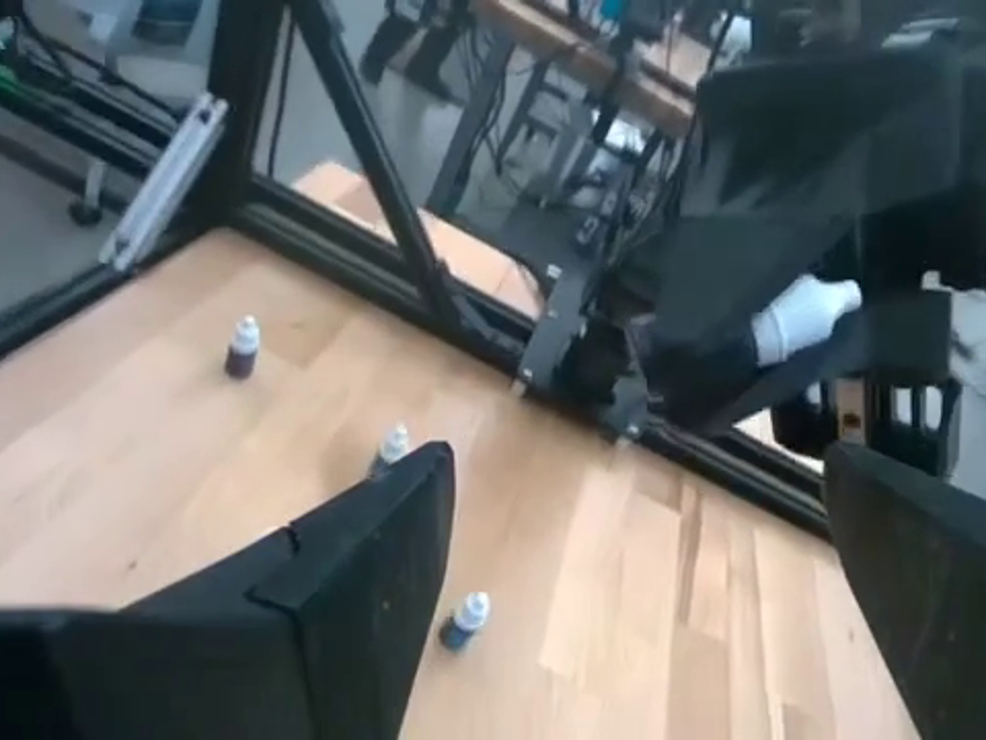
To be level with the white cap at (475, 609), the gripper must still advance 22 centimeters.
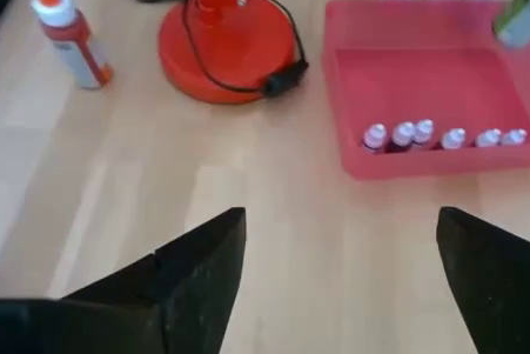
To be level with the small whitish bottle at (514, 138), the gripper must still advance 26 centimeters.
